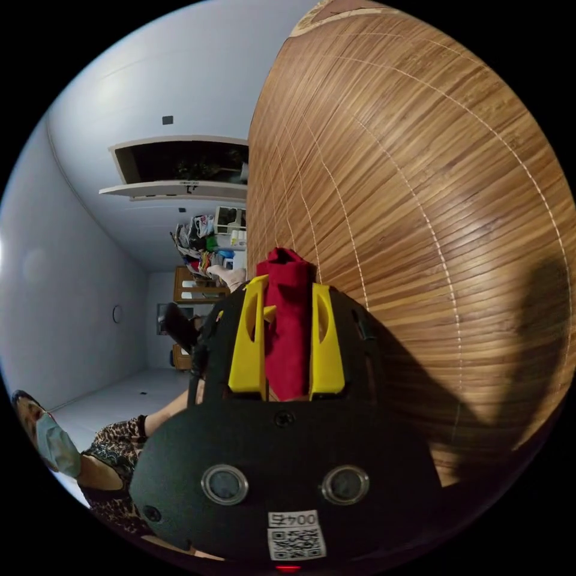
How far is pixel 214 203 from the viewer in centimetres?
229.0

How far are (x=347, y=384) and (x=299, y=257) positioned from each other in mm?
189

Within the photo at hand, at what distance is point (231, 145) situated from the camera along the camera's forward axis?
7.653 feet

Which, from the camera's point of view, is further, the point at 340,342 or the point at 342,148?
the point at 342,148

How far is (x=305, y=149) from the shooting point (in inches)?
8.07

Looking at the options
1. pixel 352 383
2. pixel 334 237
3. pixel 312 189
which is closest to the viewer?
pixel 352 383

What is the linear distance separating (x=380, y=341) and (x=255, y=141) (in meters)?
0.981

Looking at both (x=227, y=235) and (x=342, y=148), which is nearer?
(x=342, y=148)

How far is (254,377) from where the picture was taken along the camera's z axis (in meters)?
0.064

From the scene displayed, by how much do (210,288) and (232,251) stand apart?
2.315 metres

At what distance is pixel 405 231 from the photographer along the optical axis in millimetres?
89

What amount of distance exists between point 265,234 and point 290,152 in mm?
204

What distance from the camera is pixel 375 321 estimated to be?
0.382ft

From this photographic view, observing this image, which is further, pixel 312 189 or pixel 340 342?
pixel 312 189

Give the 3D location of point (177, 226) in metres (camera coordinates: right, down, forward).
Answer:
(-2.008, -1.173, 2.478)

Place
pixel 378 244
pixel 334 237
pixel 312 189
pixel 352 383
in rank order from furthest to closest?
pixel 312 189, pixel 334 237, pixel 378 244, pixel 352 383

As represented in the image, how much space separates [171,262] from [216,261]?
8.592 feet

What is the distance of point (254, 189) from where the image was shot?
564 millimetres

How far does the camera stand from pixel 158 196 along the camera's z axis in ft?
6.021

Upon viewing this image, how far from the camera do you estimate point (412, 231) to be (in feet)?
0.278

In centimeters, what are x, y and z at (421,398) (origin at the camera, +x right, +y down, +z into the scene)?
(8.5, 6.8, 7.4)

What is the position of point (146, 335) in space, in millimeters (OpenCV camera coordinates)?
(-4445, 1342, 3965)

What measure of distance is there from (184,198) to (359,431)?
2.969 m
